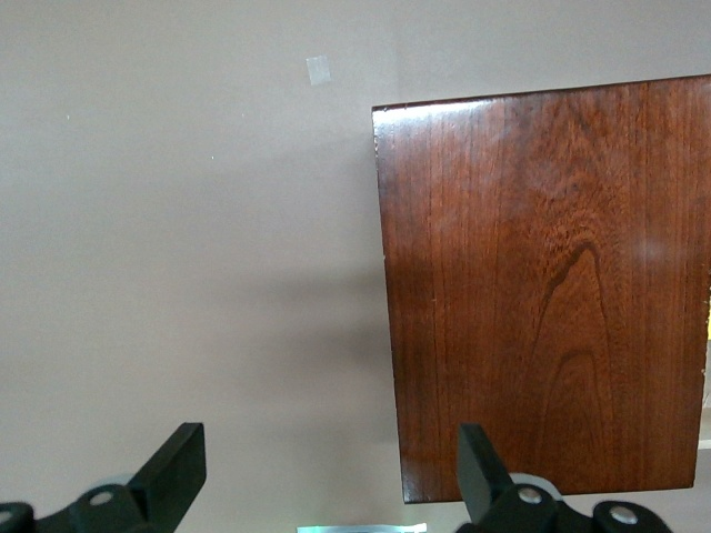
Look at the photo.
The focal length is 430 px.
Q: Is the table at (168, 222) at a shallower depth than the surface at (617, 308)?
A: no
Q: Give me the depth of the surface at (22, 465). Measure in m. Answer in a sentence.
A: The distance from the camera to the surface at (22, 465) is 0.637 m.
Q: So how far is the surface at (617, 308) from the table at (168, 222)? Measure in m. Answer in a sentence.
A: As the crow flies, the surface at (617, 308) to the table at (168, 222) is 0.501 m.
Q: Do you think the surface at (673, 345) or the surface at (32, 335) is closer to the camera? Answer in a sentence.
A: Between the surface at (673, 345) and the surface at (32, 335), the one that comes first in depth is the surface at (673, 345).
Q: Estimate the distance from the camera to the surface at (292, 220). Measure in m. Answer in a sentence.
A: The surface at (292, 220) appears at a camera distance of 0.541 m.
